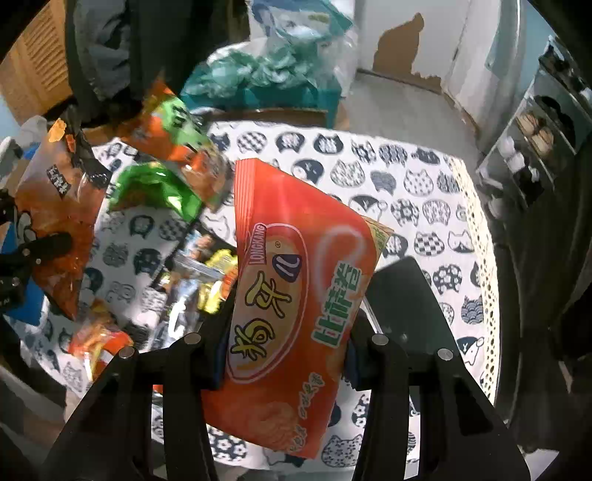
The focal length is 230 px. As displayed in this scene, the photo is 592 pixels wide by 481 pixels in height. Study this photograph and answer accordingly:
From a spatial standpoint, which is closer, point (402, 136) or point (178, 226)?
point (178, 226)

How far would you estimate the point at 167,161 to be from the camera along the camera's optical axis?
187mm

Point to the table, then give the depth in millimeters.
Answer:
(407, 192), 264 millimeters

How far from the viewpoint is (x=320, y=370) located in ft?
0.257

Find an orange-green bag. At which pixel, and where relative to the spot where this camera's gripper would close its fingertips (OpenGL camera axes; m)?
[174, 137], offset (-0.096, 0.123, -0.033)

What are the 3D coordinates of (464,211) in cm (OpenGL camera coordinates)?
(23.5, 3.7, -23.4)

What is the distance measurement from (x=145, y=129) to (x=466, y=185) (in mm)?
382

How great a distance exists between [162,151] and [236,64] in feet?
1.067

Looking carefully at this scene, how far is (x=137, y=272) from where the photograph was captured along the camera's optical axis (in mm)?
223

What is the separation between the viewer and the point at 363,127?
90.3cm

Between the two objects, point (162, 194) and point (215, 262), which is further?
point (162, 194)

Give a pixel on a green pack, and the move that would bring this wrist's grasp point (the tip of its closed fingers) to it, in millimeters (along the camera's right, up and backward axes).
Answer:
(158,189), offset (-143, 92, -93)

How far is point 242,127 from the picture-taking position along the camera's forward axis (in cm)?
29.4

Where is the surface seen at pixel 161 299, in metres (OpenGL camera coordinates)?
(-0.134, -0.064, -0.213)

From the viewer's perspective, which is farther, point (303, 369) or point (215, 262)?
point (215, 262)

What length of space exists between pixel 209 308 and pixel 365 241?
0.144m

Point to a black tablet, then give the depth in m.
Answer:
(407,306), 0.200 m

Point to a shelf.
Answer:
(547, 130)

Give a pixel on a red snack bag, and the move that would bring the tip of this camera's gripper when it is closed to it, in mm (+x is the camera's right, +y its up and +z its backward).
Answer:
(296, 296), offset (3, 14, 43)

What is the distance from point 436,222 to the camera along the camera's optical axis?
24.3 centimetres

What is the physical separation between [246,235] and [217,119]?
17.67 inches

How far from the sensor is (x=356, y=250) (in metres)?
0.095

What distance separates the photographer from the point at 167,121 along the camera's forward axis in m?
0.148
